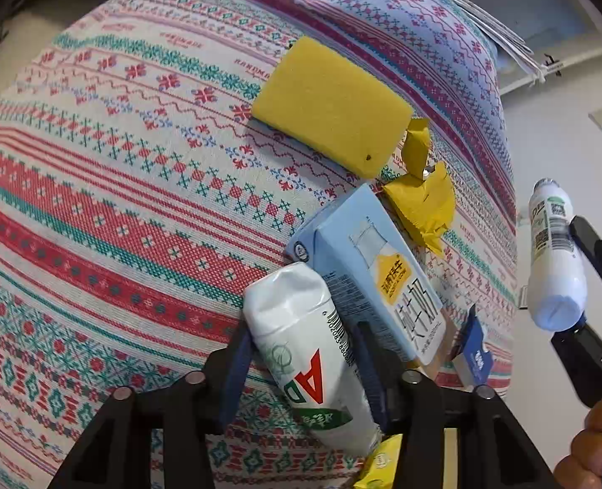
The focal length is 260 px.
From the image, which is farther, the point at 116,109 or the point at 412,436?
the point at 116,109

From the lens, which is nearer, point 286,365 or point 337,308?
point 286,365

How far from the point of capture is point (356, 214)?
131mm

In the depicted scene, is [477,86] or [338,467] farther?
[477,86]

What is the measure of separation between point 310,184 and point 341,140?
1.44 inches

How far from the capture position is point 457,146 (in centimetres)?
30.9

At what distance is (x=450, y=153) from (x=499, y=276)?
215mm

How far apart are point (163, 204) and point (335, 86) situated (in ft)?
0.385

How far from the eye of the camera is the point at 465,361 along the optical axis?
0.646 ft

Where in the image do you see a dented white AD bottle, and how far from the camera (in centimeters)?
(308, 356), 10.4 centimeters

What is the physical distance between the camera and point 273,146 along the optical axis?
16.0cm

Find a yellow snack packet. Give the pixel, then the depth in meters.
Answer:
[375, 478], 0.121 meters

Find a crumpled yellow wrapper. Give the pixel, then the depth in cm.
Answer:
[422,206], 19.5 cm

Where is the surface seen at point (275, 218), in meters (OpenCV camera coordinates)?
(-0.015, -0.015, 0.149)

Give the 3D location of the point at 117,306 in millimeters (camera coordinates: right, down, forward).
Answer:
(-87, 28, 97)

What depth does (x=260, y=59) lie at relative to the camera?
0.571ft

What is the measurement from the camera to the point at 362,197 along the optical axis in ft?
0.446

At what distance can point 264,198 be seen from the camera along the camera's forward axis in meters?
0.148

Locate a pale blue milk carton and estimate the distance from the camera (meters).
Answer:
(371,273), 0.127 meters

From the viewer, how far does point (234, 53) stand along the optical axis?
0.163m

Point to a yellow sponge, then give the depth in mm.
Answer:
[332,105], 136 mm

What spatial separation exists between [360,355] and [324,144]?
11.7 centimetres

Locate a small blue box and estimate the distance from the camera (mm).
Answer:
[474,353], 206 mm
